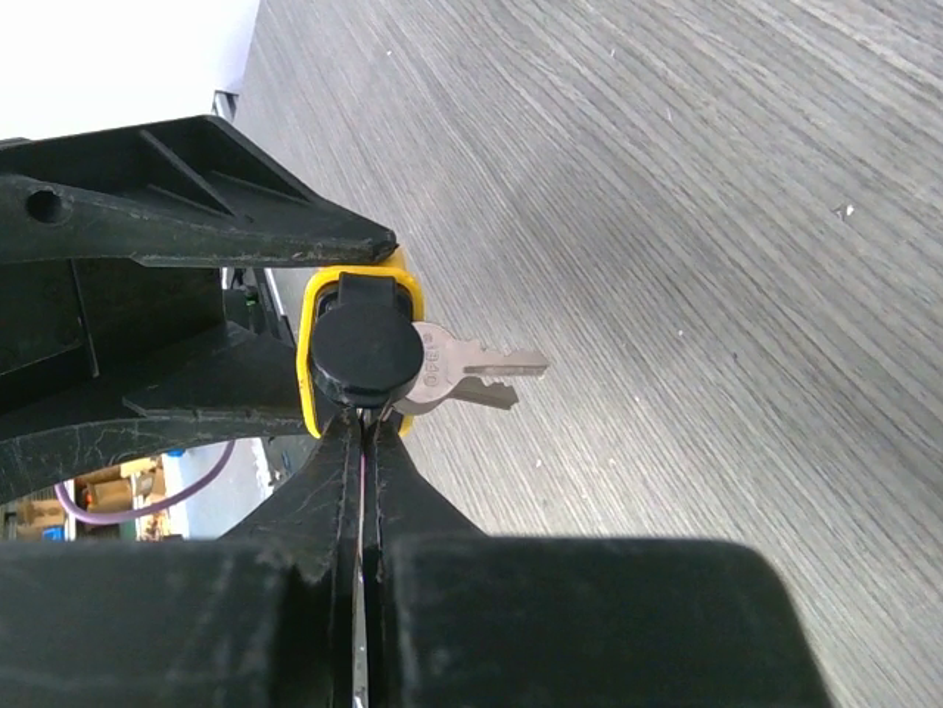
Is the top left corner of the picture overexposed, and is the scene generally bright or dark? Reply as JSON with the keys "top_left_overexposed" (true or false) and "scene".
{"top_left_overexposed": true, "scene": "bright"}
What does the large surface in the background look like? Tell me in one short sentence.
It is a grey surface with a streaky wood-grain pattern and a few tiny specks on it.
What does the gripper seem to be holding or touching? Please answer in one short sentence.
It is at a black and yellow object with a round black top and two small metal keys sticking out.
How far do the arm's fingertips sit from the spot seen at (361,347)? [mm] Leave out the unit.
32
